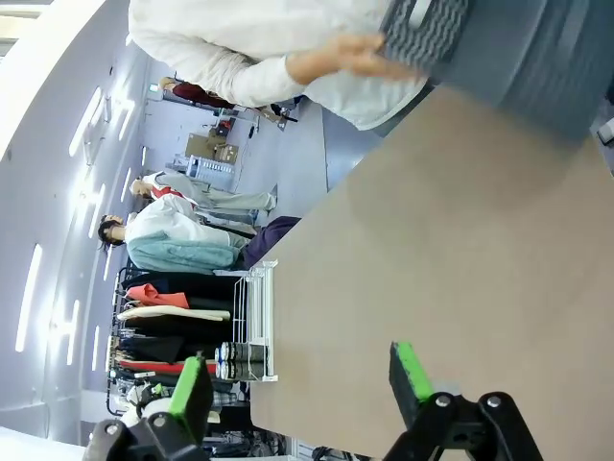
which farther pixel <15, 345> vs pixel <328, 381> = pixel <15, 345>
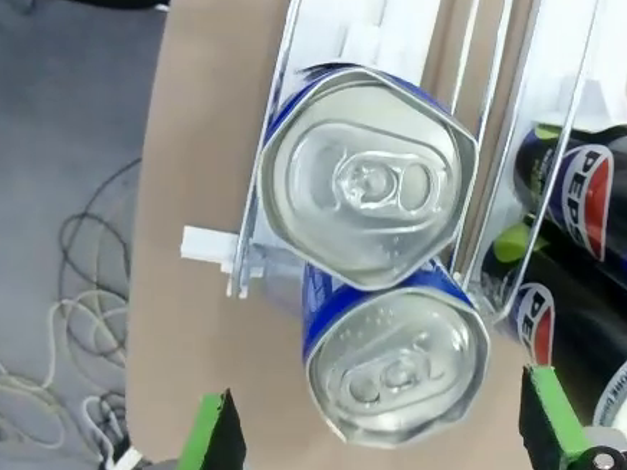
which farther pixel <143, 357> vs pixel <606, 85> = pixel <143, 357>
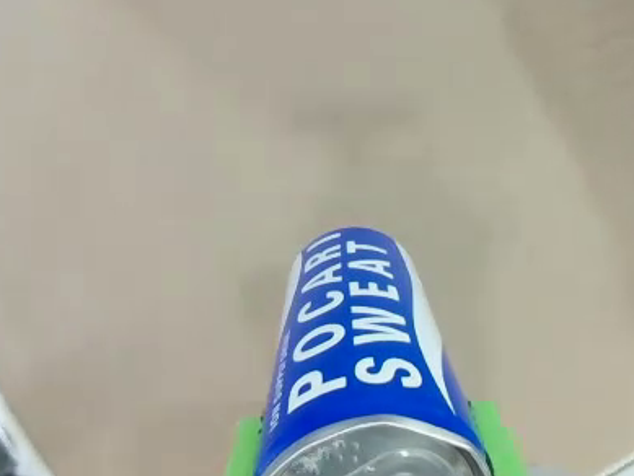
which farther pixel <388, 449> vs pixel <481, 209> = pixel <481, 209>
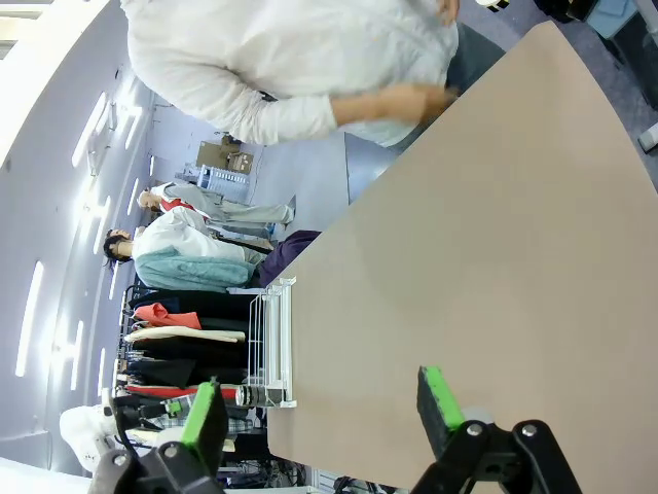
which farther pixel <121, 37> vs pixel <311, 414> = pixel <121, 37>
